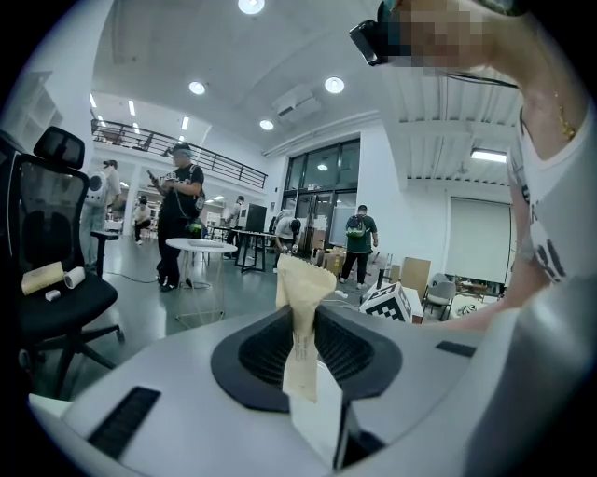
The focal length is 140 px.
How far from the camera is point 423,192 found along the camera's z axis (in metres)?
2.660

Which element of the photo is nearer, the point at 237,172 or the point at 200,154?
the point at 200,154

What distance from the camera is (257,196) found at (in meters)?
6.361

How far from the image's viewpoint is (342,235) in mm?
4338

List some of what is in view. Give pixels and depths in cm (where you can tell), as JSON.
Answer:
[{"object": "packet", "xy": [303, 289]}, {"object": "office chair", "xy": [67, 304]}, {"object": "round table", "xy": [201, 247], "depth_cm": 77.0}]

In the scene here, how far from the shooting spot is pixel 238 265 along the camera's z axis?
270.4cm

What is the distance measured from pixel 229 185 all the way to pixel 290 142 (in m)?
3.165

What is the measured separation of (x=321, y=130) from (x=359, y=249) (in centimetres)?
449.8

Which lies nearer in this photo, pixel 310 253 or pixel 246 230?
pixel 246 230

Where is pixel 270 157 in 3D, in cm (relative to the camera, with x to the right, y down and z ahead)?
(-146.6, -406.5, 659.6)

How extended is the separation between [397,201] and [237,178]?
6.172 m

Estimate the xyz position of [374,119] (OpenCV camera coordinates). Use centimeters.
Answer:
(235.6, -369.7, 334.6)

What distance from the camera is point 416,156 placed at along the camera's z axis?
197.2 cm

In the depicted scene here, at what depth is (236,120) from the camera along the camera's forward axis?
460.2 centimetres

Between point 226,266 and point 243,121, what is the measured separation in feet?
19.521

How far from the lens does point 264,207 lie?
2443 mm

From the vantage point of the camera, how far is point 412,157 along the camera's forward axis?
2068 mm

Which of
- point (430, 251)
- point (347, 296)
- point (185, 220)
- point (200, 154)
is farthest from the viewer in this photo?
point (200, 154)
